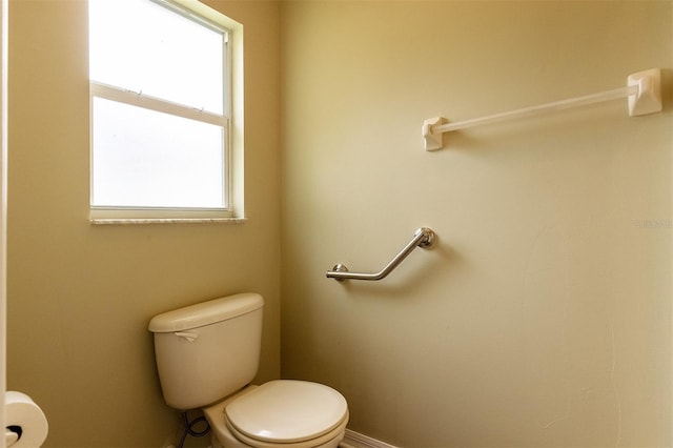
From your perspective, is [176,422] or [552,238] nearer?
[552,238]

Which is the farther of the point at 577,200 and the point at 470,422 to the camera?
the point at 470,422

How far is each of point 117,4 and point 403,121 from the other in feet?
3.52

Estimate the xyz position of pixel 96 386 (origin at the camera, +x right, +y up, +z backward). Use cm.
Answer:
(-74, -50, -107)

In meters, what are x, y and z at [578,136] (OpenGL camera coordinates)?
(0.70, 0.25, -1.00)

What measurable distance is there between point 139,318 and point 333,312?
2.41 feet

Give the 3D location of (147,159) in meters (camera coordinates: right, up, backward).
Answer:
(-0.69, 0.23, -1.27)

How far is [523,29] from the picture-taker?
3.54 ft

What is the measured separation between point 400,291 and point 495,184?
51 centimetres

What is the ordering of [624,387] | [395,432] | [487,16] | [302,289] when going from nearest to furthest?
[624,387]
[487,16]
[395,432]
[302,289]

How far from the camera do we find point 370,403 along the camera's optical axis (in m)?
1.42

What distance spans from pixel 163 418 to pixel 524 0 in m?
1.84

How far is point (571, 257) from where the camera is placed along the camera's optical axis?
102 cm

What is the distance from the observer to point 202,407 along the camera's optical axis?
1204 millimetres

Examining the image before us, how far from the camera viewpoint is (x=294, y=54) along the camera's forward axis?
1.61m

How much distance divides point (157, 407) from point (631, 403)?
4.81 feet

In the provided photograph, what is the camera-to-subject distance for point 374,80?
1.38m

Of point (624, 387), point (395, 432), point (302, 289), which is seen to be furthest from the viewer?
point (302, 289)

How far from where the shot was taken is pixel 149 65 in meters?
1.28

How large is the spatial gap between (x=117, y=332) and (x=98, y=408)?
0.23m

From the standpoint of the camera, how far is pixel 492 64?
113 cm

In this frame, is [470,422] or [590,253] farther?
[470,422]

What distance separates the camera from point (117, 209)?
117cm
